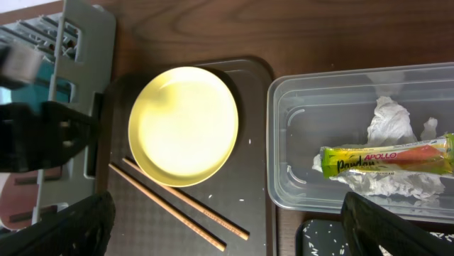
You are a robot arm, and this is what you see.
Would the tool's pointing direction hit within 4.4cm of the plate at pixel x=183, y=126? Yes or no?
No
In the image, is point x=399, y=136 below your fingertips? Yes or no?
No.
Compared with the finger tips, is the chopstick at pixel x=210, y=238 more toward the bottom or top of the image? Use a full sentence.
The chopstick at pixel x=210, y=238 is nearer the bottom of the image than the finger tips.
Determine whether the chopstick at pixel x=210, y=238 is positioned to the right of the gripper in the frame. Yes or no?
No
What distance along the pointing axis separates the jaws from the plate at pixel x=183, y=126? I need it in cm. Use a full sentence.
The plate at pixel x=183, y=126 lies ahead of the gripper tips, along the gripper axis, by 26.7cm.
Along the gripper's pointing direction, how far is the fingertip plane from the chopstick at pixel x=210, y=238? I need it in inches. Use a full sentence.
Projected onto the approach axis, the distance from the fingertips to the chopstick at pixel x=210, y=238 comes to 6.5in.
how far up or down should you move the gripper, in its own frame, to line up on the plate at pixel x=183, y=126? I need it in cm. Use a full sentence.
The up/down offset of the plate at pixel x=183, y=126 from the tool axis, in the gripper frame, is 8.4cm down.
